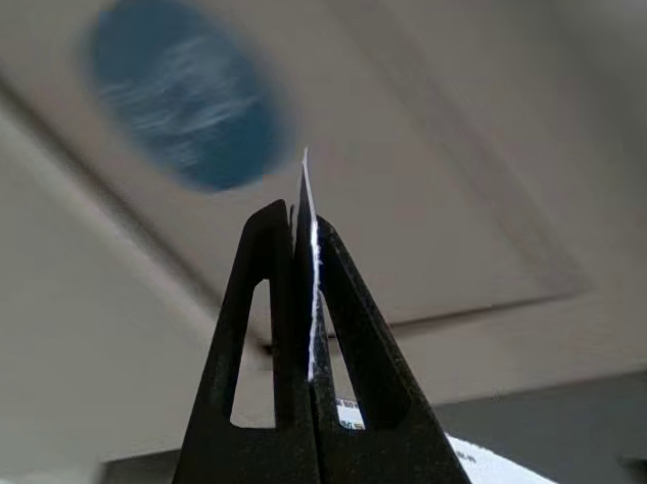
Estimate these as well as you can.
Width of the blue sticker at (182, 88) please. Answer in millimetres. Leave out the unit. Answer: 98
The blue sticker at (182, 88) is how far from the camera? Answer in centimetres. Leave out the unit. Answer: 28.8
